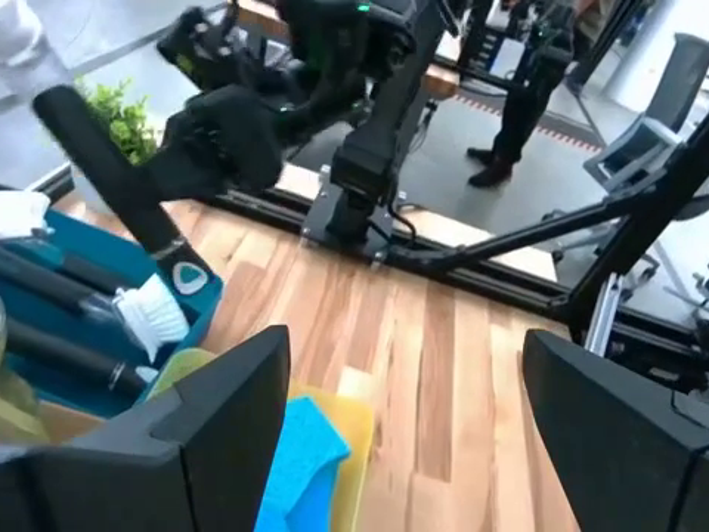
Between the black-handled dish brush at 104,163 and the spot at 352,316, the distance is 366 mm.
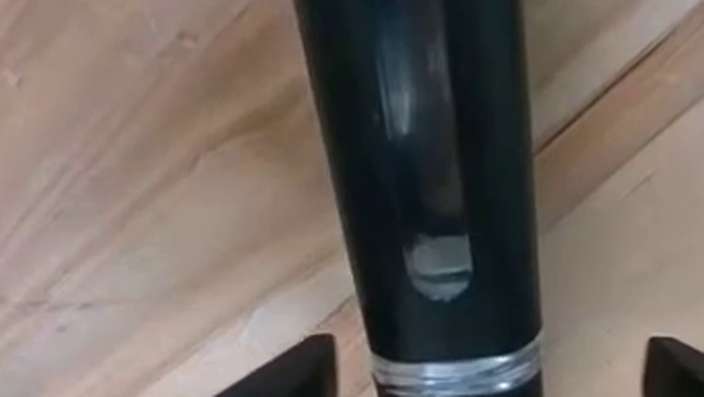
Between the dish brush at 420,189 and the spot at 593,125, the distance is 41 mm.
